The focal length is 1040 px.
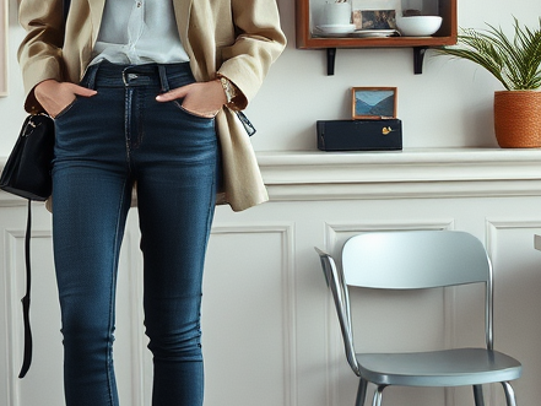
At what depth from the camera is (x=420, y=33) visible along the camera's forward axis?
119 inches

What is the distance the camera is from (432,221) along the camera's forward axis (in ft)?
10.0

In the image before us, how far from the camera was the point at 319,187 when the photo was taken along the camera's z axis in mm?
2977

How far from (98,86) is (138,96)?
9 cm

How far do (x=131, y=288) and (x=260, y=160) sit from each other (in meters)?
0.51

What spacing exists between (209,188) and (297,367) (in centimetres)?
99

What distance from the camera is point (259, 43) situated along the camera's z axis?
2.22 m

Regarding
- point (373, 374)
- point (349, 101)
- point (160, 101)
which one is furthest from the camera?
point (349, 101)

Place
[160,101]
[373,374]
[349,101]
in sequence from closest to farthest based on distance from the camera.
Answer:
1. [160,101]
2. [373,374]
3. [349,101]

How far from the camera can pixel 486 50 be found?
3123mm

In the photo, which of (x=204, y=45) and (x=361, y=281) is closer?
(x=204, y=45)

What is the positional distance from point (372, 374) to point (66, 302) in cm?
88

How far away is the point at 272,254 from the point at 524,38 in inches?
39.3

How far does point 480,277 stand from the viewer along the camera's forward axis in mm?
2952

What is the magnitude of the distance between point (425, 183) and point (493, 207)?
22 centimetres

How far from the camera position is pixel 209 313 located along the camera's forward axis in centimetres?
295

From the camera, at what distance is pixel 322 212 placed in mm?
2999

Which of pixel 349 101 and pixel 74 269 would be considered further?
pixel 349 101

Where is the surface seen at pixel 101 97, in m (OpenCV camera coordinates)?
(-0.35, -0.22, 2.11)

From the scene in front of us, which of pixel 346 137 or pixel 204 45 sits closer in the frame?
pixel 204 45

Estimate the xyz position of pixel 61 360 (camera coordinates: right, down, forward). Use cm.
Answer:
(-59, 44, 291)

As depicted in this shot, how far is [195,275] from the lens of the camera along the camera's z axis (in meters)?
2.19

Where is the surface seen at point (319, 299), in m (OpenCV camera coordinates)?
(0.14, 0.27, 3.02)
